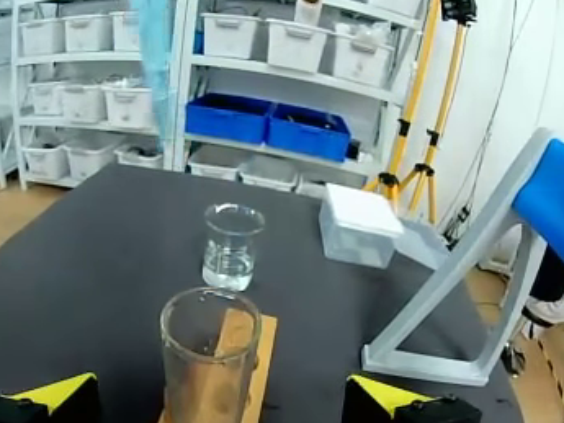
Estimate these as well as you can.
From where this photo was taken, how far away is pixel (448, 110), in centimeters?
about 211.3 centimeters

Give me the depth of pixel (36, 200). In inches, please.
about 74.2 inches

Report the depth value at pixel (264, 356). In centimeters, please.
about 20.5 centimeters

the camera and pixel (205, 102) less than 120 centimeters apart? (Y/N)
N

